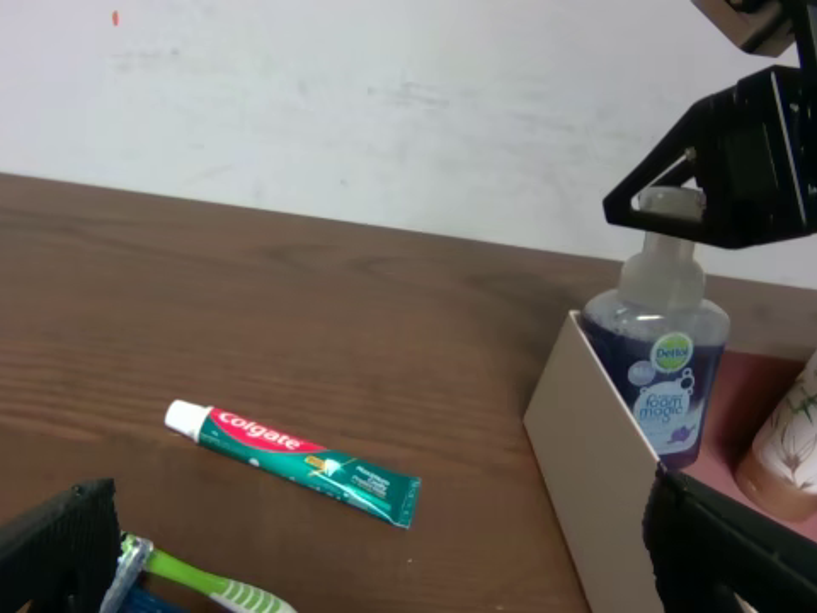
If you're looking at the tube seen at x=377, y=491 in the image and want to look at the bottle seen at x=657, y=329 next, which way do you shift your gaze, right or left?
right
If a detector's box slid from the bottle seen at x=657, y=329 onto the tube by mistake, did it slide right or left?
left
